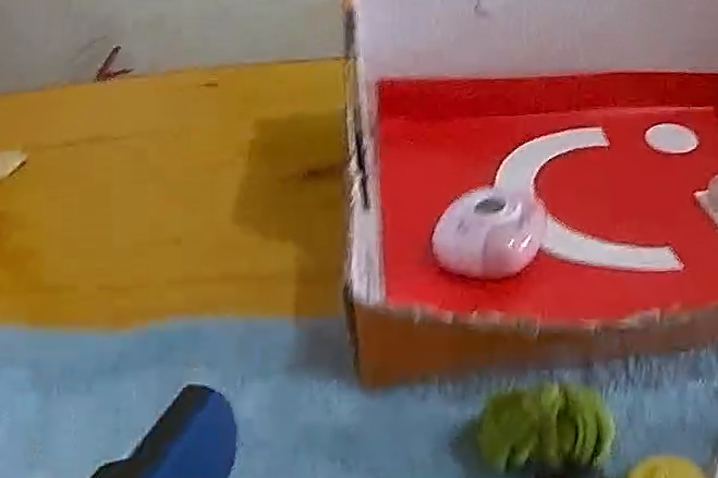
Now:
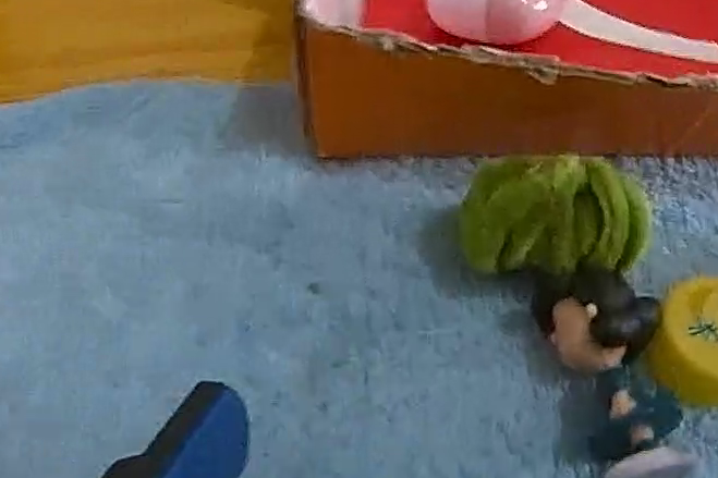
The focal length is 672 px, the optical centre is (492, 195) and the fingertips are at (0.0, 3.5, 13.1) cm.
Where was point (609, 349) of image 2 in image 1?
out of view
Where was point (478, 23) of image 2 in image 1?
[476, 264]
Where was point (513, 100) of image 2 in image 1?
[509, 342]
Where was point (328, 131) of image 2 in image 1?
[373, 369]
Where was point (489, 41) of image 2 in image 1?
[486, 288]
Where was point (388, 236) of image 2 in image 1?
[427, 446]
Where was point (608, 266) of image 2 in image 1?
[583, 462]
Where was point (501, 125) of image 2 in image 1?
[501, 355]
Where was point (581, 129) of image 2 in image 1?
[561, 350]
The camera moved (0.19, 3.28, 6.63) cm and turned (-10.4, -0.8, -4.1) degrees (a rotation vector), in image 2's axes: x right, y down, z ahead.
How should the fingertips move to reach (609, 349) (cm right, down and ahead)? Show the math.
Match in image 1: out of view, so can't triangulate
Estimated depth ≈ 14.2 cm
Right of the camera = (x − centre x) × depth / focal length = (609 − 492) × 14.2 / 672 = 2.5 cm
Down from the camera = (y − centre y) × depth / focal length = (349 − 195) × 14.2 / 672 = 3.3 cm
From the fingertips = (right, down, depth) − fingertips = (2.5, 3.3, 14.2) − (0.0, 3.5, 13.1) = (2.5, -0.2, 1.1) cm
Between the fingers? maybe
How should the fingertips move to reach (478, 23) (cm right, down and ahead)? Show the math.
Match in image 1: (476, 264)
Lens distortion: small
With the camera's turn undone = (476, 264) rotated by (10.4, 0.8, 4.1) degrees = (485, 141)
Shift in y = 141 − 23 = 118 px
Pixels from centre = 141 − 195 = -54 px
Depth = (focal length × move down − pixels from centre × move ahead) / shift = (672 × 3.28 − (-54) × 6.63) / 118 = (2204.16 − (-358.02)) / 118 = 2562.18 / 118 = 21.7 cm
Right of the camera ≈ -0.5 cm
Down from the camera ≈ -5.7 cm
From the fingertips = (right, down, depth) − fingertips = (-0.5, -5.7, 21.7) − (0.0, 3.5, 13.1) = (-0.5, -9.2, 8.6) cm
Between the fingers? no
